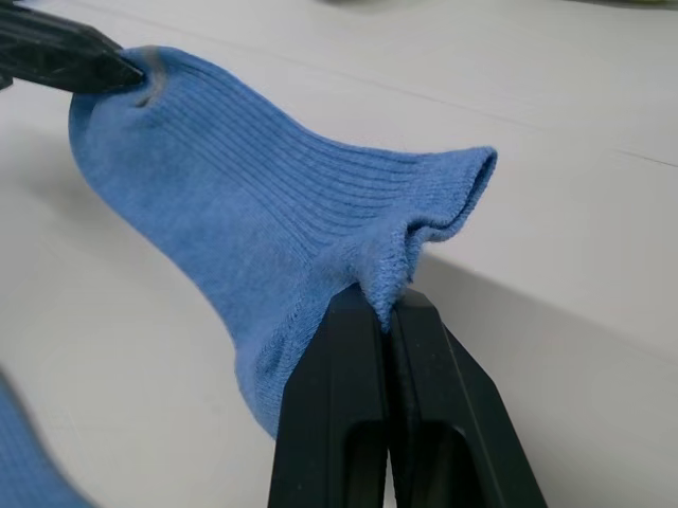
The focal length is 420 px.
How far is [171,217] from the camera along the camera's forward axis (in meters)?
0.178

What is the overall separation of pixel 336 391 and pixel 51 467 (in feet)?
0.485

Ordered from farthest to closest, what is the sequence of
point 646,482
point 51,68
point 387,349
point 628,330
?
point 51,68 > point 628,330 > point 646,482 > point 387,349

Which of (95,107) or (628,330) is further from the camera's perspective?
(95,107)

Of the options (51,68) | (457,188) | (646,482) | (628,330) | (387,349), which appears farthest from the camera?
(51,68)

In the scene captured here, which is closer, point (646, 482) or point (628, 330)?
point (646, 482)

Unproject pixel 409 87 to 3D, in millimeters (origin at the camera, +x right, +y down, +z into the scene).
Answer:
(47, -112, 282)

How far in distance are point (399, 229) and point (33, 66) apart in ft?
0.665

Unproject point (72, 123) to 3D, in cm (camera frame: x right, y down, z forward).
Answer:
(-13.4, -6.4, 20.5)

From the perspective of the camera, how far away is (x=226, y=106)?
175 mm

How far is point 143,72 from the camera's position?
19.9cm

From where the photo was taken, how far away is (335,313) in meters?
0.072

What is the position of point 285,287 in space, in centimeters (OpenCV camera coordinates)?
(-1.8, 1.2, 13.9)

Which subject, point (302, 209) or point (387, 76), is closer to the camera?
point (302, 209)

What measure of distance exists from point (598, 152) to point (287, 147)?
16.9cm

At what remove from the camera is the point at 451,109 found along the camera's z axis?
0.851 feet

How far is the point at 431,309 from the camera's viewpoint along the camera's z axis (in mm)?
73

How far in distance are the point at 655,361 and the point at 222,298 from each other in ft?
0.518

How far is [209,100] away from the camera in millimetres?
180

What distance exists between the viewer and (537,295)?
0.168m

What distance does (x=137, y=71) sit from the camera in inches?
7.80

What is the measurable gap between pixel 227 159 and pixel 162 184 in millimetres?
35

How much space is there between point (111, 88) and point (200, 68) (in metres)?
0.051
